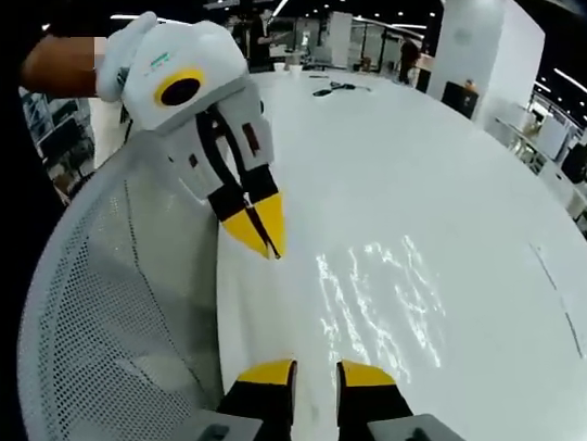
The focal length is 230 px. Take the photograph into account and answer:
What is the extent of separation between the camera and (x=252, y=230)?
0.17 m

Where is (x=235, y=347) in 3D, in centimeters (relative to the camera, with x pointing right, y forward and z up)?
(-5.7, 18.8, -11.8)

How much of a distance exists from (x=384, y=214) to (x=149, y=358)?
0.34 m

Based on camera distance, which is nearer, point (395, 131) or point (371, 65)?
point (395, 131)

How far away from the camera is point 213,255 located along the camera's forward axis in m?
0.28

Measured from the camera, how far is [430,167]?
42.8cm

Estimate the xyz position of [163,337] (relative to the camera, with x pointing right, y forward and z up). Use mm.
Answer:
(-125, 168, -103)

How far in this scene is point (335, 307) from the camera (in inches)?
8.55

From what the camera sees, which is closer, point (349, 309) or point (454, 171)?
point (349, 309)

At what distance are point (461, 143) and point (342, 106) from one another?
16.48 inches

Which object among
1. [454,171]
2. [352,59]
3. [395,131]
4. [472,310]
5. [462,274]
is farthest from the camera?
[352,59]

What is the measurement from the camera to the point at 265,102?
704 millimetres

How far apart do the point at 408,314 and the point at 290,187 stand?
24.8 centimetres

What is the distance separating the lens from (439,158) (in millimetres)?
472

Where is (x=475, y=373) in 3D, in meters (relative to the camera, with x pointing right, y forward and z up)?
(0.198, 0.146, -0.161)

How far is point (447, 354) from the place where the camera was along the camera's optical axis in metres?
0.17

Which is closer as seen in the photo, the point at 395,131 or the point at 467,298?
the point at 467,298

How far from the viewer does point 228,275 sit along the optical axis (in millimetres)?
245

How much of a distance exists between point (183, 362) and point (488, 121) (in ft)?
9.62

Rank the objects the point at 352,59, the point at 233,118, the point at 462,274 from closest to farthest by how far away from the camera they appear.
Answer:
the point at 233,118, the point at 462,274, the point at 352,59

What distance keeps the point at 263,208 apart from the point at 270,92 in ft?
2.71

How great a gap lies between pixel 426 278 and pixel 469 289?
0.07 metres

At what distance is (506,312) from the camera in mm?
191
